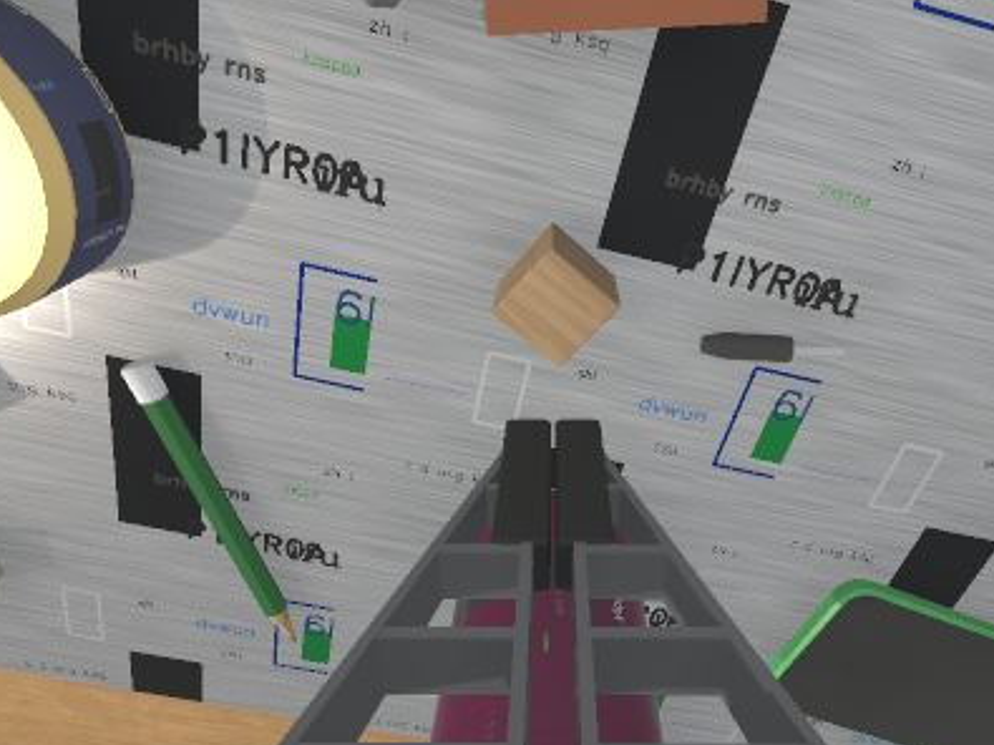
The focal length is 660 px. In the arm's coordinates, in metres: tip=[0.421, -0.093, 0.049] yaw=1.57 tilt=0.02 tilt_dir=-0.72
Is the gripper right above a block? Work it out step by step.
Block: at (557, 295)
Where the gripper would land: (556, 286)
Error right in the picture ≈ 0.000 m
Error up in the picture ≈ -0.003 m
Picture right, in the arm's axes = (cos(yaw), sin(yaw)) = (cos(1.57), sin(1.57)) = (0.001, 1.000)
Picture up, in the arm's axes = (-sin(yaw), cos(yaw)) = (-1.000, 0.001)
Move = error right * picture right + error up * picture up = 0.000 * (0.001, 1.000) + (-0.003) * (-1.000, 0.001) = (0.003, 0.000) m
New position = tip + move = (0.421, -0.093) + (0.003, 0.000) = (0.424, -0.093) m
Length of the move = sqrt(0.003^2 + 0.000^2) = 0.003 m
Lined up (within 0.02 m)? 0.003 < 0.02, so yes
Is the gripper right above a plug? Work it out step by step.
Plug: at (763, 348)
Where the gripper would land: (556, 286)
Error right in the picture ≈ 0.065 m
Error up in the picture ≈ -0.028 m
Picture right, in the arm's axes = (cos(yaw), sin(yaw)) = (cos(1.57), sin(1.57)) = (0.001, 1.000)
Picture up, in the arm's axes = (-sin(yaw), cos(yaw)) = (-1.000, 0.001)
Move = error right * picture right + error up * picture up = 0.065 * (0.001, 1.000) + (-0.028) * (-1.000, 0.001) = (0.028, 0.065) m
New position = tip + move = (0.421, -0.093) + (0.028, 0.065) = (0.449, -0.028) m
Length of the move = sqrt(0.028^2 + 0.065^2) = 0.071 m
Lined up (within 0.02 m)? 0.071 >= 0.02, so no
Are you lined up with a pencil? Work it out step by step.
Pencil: at (207, 489)
Where the gripper would land: (556, 286)
Error right in the picture ≈ -0.126 m
Error up in the picture ≈ -0.086 m
Picture right, in the arm's axes = (cos(yaw), sin(yaw)) = (cos(1.57), sin(1.57)) = (0.001, 1.000)
Picture up, in the arm's axes = (-sin(yaw), cos(yaw)) = (-1.000, 0.001)
Move = error right * picture right + error up * picture up = -0.126 * (0.001, 1.000) + (-0.086) * (-1.000, 0.001) = (0.086, -0.126) m
New position = tip + move = (0.421, -0.093) + (0.086, -0.126) = (0.507, -0.219) m
Length of the move = sqrt(0.086^2 + (-0.126)^2) = 0.153 m
Lined up (within 0.02 m)? 0.153 >= 0.02, so no
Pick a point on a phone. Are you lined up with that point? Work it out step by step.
Phone: at (952, 685)
Where the gripper would land: (556, 286)
Error right in the picture ≈ 0.168 m
Error up in the picture ≈ -0.187 m
Picture right, in the arm's axes = (cos(yaw), sin(yaw)) = (cos(1.57), sin(1.57)) = (0.001, 1.000)
Picture up, in the arm's axes = (-sin(yaw), cos(yaw)) = (-1.000, 0.001)
Move = error right * picture right + error up * picture up = 0.168 * (0.001, 1.000) + (-0.187) * (-1.000, 0.001) = (0.187, 0.168) m
New position = tip + move = (0.421, -0.093) + (0.187, 0.168) = (0.608, 0.075) m
Length of the move = sqrt(0.187^2 + 0.168^2) = 0.251 m
Lined up (within 0.02 m)? 0.251 >= 0.02, so no
